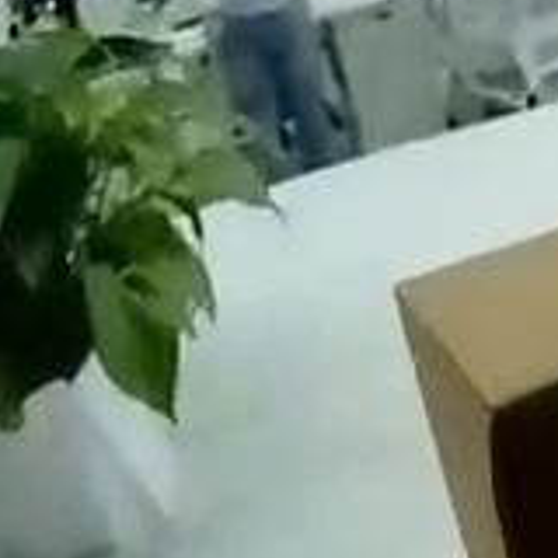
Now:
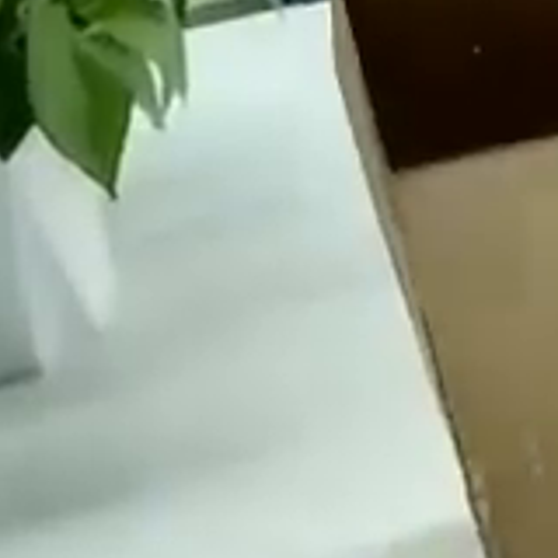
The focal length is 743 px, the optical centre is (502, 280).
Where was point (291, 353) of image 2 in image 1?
[332, 520]
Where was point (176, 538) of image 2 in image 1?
out of view
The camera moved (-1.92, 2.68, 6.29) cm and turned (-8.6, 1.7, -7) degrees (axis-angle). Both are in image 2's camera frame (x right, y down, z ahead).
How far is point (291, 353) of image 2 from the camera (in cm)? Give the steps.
Same point in image 1: (332, 520)
Lens distortion: too large to triangulate
Depth ≈ 35.0 cm
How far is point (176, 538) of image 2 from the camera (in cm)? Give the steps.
Same point in image 1: out of view, so can't triangulate
Depth ≈ 26.2 cm
